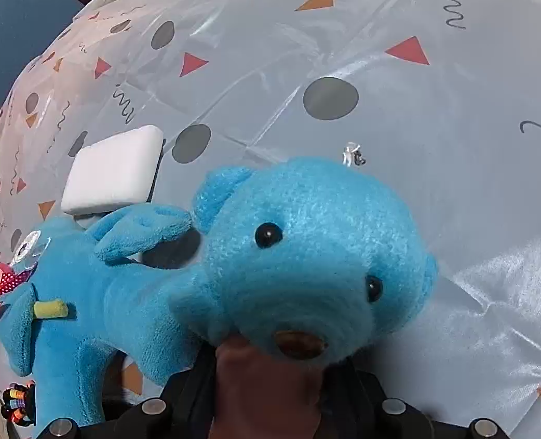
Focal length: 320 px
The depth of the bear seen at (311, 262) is 6.4 centimeters.
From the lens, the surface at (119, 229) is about 13.2 centimeters away.
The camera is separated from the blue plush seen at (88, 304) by 12.0 centimeters.
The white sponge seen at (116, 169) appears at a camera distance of 19.7 centimeters.
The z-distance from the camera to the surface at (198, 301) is 9.3 centimeters.
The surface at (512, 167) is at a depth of 11.2 centimeters.
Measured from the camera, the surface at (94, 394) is 11.5 centimeters away.
